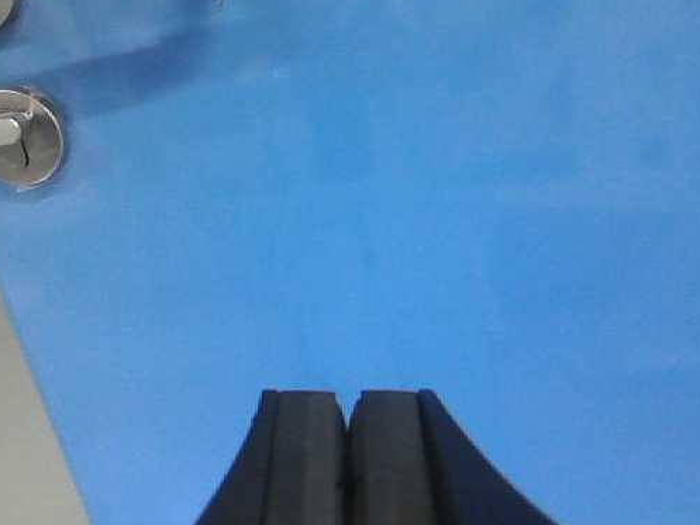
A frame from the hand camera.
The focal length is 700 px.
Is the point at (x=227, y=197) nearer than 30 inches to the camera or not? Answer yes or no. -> Yes.
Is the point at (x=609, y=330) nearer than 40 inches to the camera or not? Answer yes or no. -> Yes.
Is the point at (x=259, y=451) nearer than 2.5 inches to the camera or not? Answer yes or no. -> No.
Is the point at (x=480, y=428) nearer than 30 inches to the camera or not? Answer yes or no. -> Yes.
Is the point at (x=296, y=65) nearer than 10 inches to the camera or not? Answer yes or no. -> No.
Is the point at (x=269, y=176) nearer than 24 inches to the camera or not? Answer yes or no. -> Yes.
